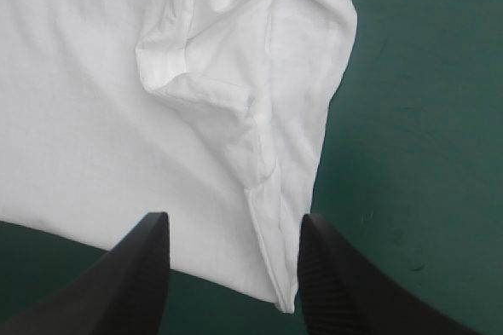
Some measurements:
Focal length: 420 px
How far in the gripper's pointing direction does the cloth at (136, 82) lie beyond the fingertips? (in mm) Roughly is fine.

203 millimetres

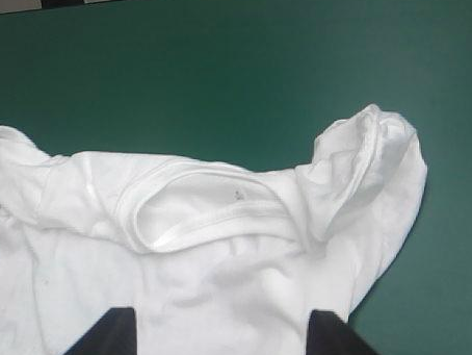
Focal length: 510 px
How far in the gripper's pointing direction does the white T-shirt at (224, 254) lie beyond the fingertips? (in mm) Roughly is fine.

265 millimetres

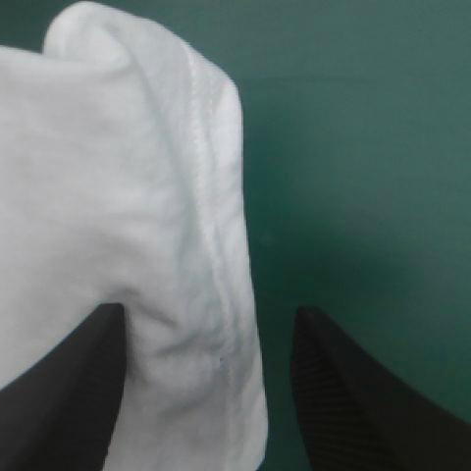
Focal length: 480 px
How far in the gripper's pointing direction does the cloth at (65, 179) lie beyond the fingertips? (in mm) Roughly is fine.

15 millimetres

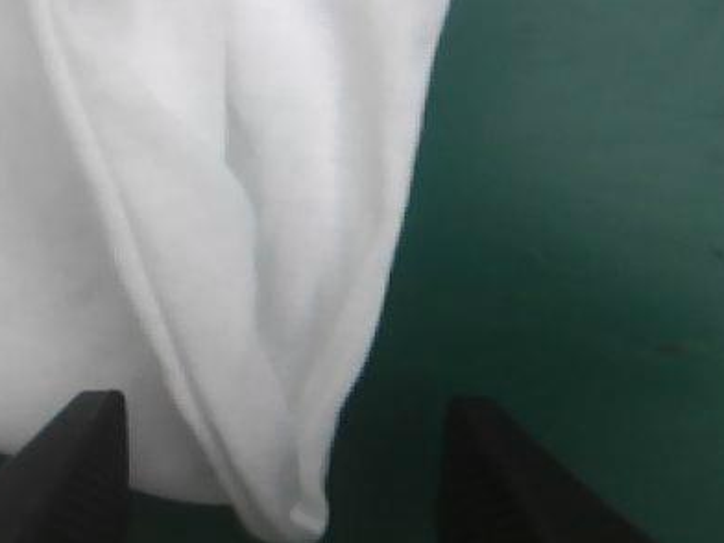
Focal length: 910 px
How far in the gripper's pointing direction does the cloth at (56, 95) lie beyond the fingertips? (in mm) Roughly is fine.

19 millimetres

